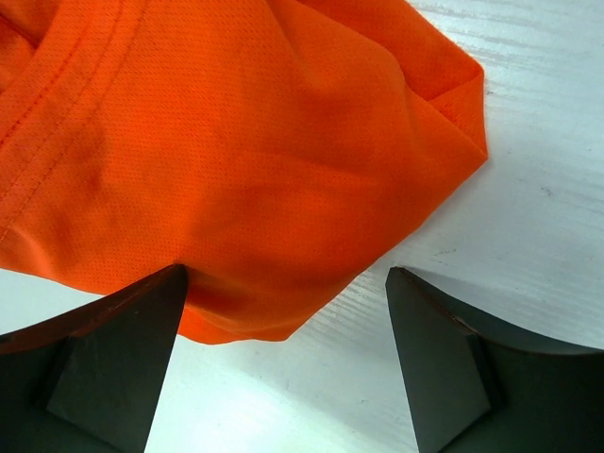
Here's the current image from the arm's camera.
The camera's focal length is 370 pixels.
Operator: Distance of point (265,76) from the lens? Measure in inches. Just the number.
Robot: 4.2
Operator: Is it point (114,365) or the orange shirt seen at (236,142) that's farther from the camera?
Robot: orange shirt seen at (236,142)
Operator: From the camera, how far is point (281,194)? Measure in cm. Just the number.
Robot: 12.3
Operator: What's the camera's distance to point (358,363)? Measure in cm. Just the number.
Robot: 17.1
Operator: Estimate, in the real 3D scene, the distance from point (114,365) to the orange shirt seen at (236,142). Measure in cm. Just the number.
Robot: 7.3
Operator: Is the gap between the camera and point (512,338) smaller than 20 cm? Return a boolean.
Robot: True
